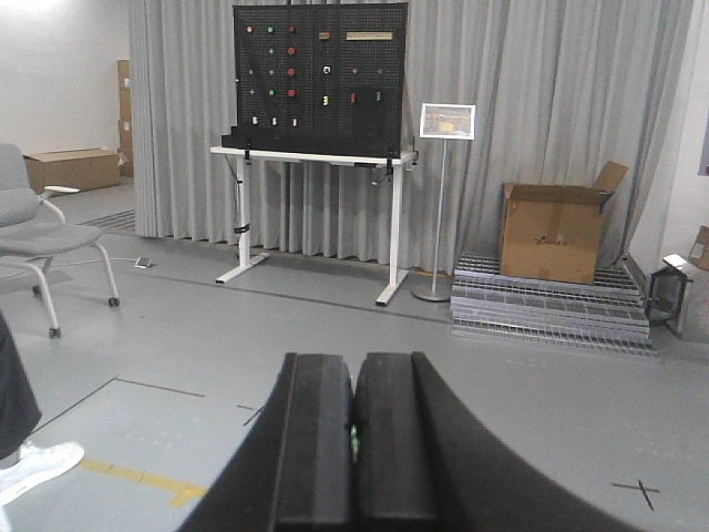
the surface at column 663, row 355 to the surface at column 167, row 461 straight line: 2.23 metres
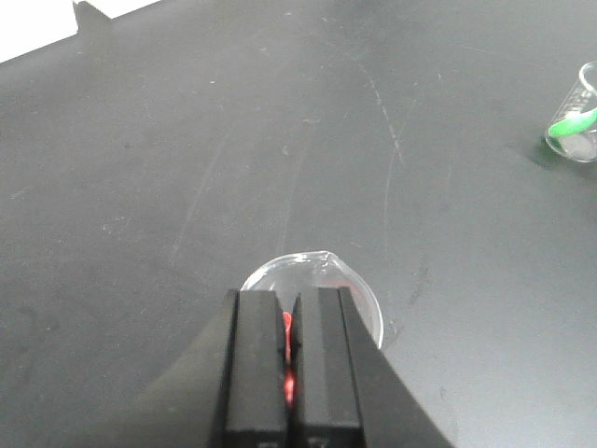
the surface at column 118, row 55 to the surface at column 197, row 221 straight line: 0.20 metres
